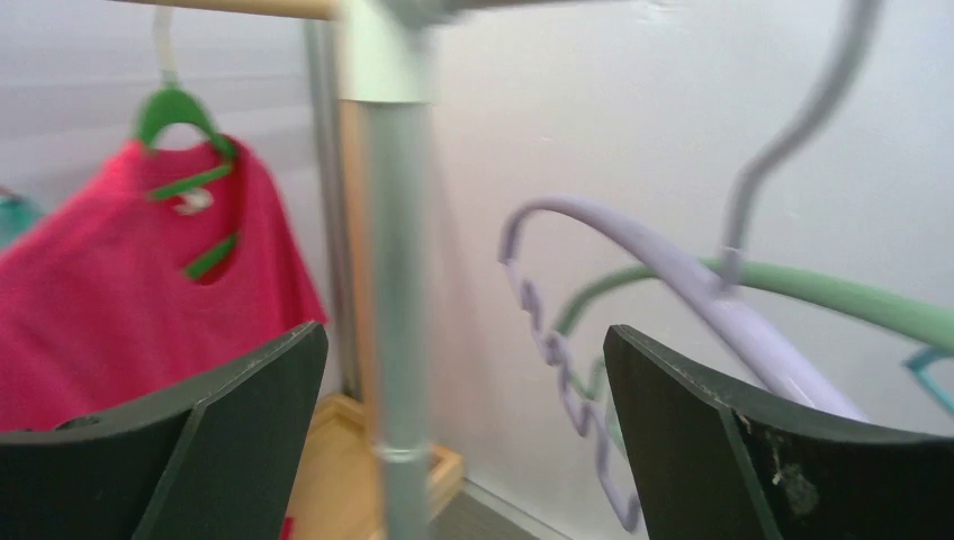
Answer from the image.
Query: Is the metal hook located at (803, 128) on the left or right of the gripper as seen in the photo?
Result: Right.
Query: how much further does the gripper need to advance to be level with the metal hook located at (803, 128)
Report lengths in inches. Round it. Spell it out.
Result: Eight inches.
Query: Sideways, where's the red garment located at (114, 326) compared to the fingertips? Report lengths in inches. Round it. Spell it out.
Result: Seven inches left.
